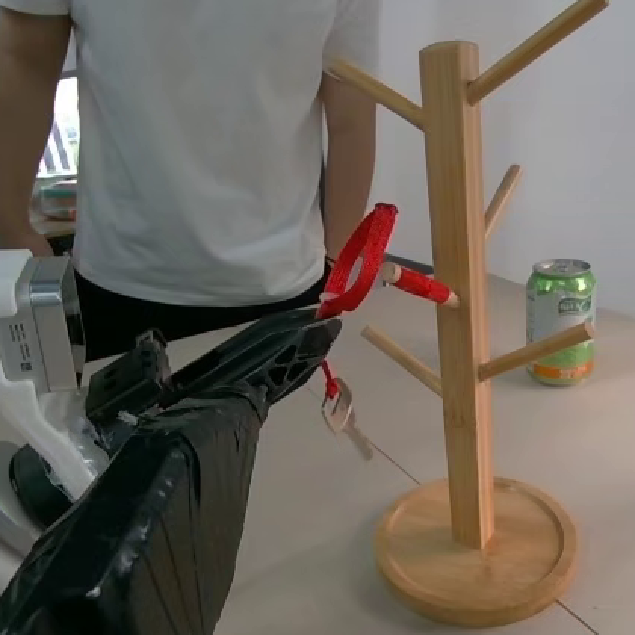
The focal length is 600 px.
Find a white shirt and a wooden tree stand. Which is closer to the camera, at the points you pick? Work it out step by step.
White shirt: pixel (200, 165), depth ~ 72.7 cm
Wooden tree stand: pixel (475, 548), depth ~ 36.9 cm
Comparison: 36.9 < 72.7
Answer: wooden tree stand
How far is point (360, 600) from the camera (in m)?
0.358
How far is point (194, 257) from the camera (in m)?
0.789
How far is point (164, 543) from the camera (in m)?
0.064
